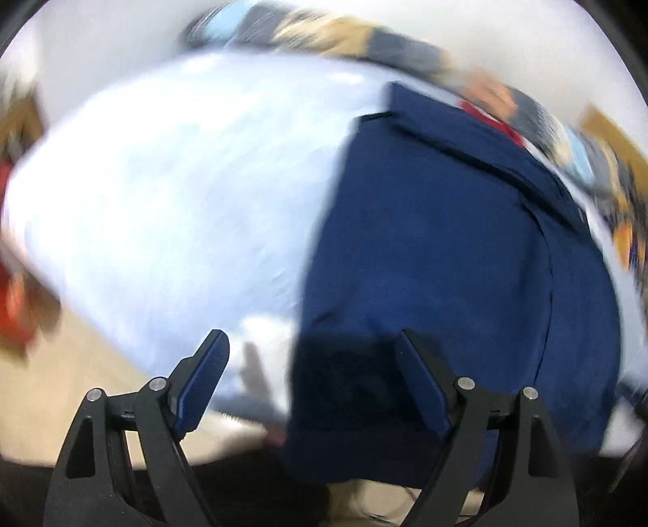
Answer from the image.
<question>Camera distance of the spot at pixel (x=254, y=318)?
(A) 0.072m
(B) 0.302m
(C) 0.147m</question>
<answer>C</answer>
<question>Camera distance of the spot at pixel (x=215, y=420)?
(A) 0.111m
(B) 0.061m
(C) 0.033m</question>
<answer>A</answer>
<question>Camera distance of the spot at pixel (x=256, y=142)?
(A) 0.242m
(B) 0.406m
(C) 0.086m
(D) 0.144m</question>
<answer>A</answer>
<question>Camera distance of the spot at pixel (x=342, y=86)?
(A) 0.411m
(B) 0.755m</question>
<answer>A</answer>
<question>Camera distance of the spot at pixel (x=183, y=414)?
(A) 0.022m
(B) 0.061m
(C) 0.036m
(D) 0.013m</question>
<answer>B</answer>
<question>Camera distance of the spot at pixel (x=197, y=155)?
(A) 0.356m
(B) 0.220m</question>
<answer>B</answer>
